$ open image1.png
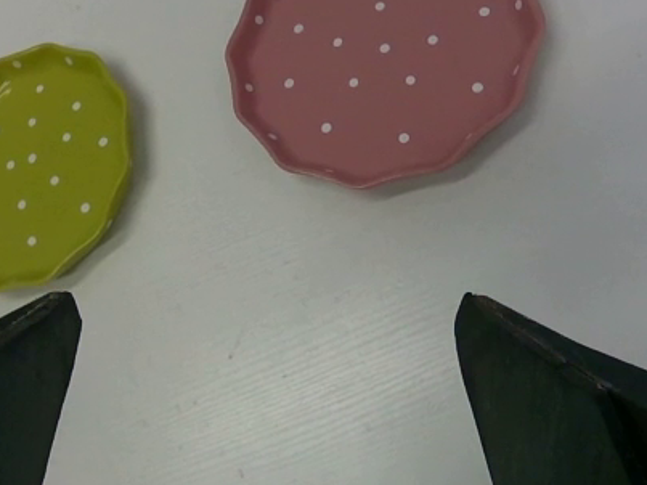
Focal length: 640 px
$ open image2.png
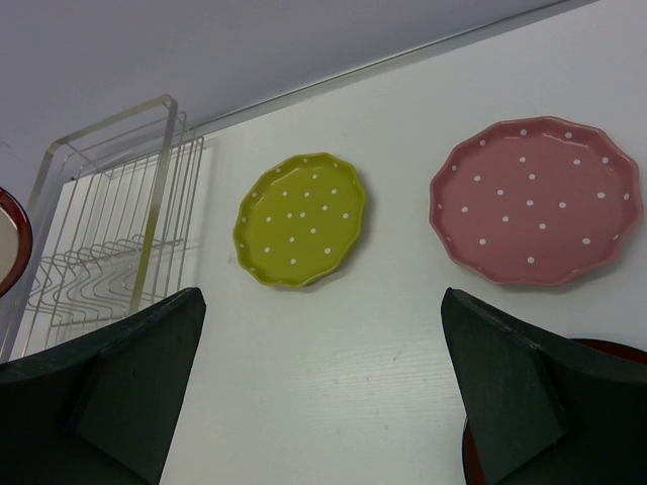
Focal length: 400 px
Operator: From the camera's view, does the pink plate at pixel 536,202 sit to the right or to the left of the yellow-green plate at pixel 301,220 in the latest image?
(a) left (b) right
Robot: b
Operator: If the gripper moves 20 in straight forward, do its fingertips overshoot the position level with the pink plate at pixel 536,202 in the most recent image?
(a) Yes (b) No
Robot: a
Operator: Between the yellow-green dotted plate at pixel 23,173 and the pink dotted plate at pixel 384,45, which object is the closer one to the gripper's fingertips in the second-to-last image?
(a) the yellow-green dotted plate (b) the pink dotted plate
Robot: b
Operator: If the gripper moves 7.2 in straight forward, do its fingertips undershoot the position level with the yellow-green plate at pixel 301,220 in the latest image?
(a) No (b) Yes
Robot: b
